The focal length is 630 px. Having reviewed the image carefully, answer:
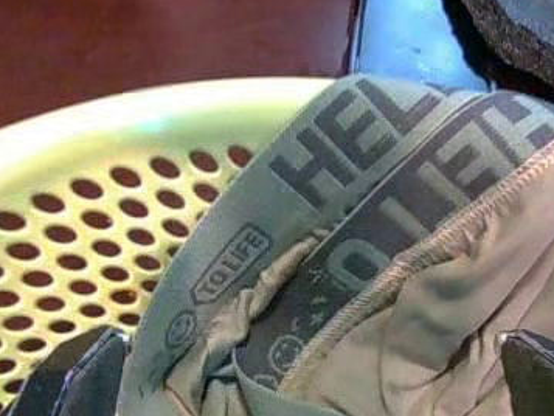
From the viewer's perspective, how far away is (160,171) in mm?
196

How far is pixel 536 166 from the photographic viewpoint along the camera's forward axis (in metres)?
0.181

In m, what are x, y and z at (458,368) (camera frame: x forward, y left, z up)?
(0.209, -0.060, -0.053)

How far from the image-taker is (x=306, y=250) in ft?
0.703

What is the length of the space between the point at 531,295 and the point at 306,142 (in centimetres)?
8.3

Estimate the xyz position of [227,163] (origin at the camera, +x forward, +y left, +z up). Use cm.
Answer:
(20.1, 1.6, 1.3)

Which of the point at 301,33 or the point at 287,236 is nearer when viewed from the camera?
the point at 287,236

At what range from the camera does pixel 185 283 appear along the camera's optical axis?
204mm

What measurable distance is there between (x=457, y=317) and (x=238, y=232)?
75mm

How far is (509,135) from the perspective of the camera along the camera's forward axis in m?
0.184

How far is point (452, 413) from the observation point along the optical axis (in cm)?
20.6

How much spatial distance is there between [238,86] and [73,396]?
133mm

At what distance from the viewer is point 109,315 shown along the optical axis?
0.688 ft

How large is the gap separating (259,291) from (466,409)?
7.9 cm

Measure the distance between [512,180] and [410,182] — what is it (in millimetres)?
29

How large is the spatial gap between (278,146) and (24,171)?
0.073m

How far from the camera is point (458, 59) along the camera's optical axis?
367mm

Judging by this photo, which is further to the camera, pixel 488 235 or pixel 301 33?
pixel 301 33

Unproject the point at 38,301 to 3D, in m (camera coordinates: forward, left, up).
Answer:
(0.190, 0.072, -0.028)

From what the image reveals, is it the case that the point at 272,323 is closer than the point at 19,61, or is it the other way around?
the point at 272,323

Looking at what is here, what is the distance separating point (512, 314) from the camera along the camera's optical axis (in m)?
0.197
